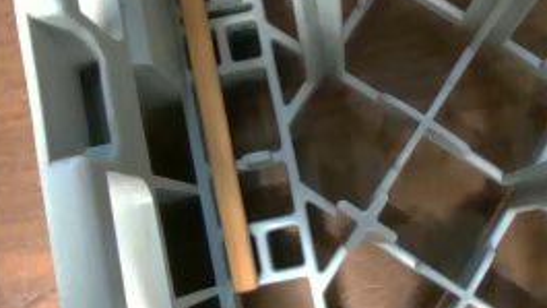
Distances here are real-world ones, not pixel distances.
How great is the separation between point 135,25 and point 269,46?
0.05 m

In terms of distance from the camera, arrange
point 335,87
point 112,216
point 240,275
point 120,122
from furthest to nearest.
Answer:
point 335,87
point 240,275
point 120,122
point 112,216

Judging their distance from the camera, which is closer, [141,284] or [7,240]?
[141,284]

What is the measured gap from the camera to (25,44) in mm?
134

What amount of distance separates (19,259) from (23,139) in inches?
1.58

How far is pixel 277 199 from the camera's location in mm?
216

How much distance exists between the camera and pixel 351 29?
21.8cm

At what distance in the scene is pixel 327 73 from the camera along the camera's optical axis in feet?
0.71

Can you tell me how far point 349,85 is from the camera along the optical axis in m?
0.21

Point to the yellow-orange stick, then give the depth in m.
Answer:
(203, 69), 0.207 m

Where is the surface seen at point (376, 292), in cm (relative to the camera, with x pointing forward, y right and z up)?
(21.7, 3.4, -4.5)

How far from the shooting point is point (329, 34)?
0.565 feet

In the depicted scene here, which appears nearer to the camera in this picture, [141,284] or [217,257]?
[141,284]

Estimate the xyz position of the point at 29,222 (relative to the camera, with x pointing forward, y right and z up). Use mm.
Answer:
(232, -80, -23)

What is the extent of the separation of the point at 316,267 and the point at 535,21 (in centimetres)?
11.2

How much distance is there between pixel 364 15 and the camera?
22.5 centimetres

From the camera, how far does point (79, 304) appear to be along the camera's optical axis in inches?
4.91

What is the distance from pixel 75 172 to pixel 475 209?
137 mm
